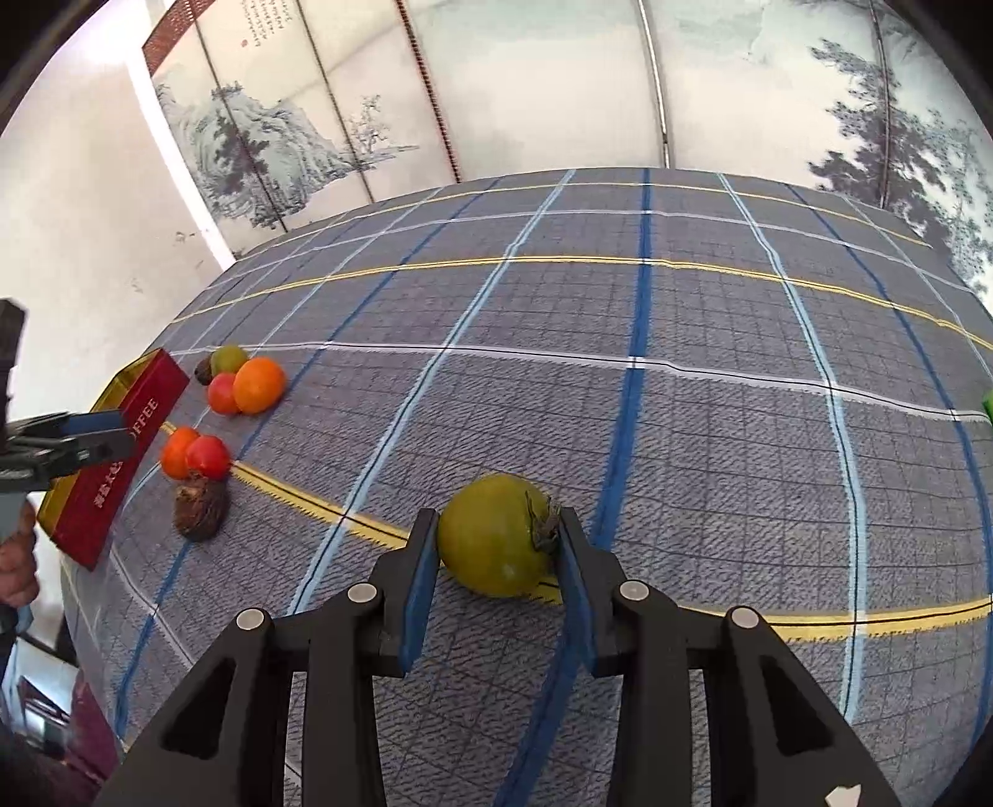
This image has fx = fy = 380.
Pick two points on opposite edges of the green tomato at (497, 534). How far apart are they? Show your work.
Actual span: about 3.8 cm
Opposite edges: (495, 598), (499, 472)
Apparent span = sqrt((499 - 495)^2 + (598 - 472)^2) = 126 px
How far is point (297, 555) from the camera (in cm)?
14.6
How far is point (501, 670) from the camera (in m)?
0.102
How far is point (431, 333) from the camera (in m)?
0.231
